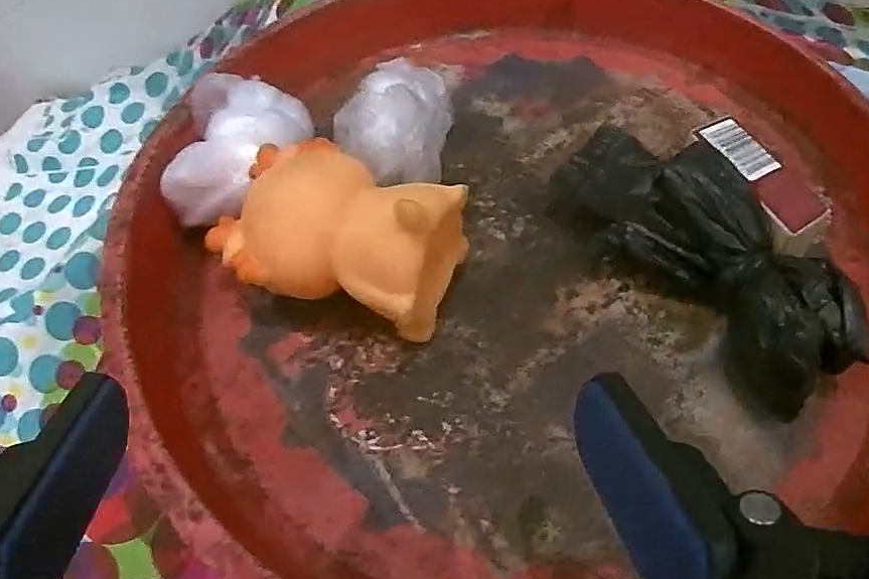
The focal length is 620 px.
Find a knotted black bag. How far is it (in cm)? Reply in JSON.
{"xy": [727, 253], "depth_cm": 18.3}
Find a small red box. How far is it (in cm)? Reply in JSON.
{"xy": [772, 187], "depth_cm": 19.2}
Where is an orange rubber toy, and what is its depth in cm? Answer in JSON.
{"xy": [344, 238], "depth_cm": 18.6}
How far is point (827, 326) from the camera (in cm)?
15.0
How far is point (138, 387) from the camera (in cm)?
15.9
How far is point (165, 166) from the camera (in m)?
0.231
